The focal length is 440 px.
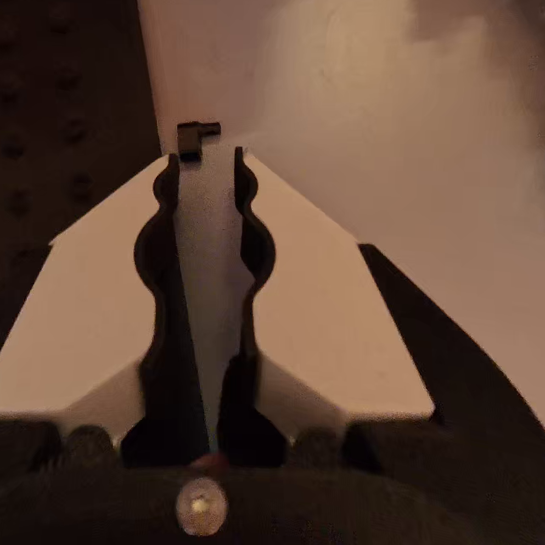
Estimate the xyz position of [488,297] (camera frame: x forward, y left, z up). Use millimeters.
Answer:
(165, -70, -4)

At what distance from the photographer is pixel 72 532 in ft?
0.164

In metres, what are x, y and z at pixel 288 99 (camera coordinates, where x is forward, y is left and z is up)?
(0.164, -0.005, 0.069)

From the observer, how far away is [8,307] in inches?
2.93

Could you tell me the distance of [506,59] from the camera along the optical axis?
16.5 centimetres

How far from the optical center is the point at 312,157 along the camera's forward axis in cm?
16.4

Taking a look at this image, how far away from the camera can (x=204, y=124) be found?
16.0 centimetres

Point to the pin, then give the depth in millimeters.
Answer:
(194, 138), 158 millimeters

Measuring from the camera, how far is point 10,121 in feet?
0.465

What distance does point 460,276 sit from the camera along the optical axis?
0.165 metres

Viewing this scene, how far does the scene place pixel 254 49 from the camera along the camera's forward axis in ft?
0.537
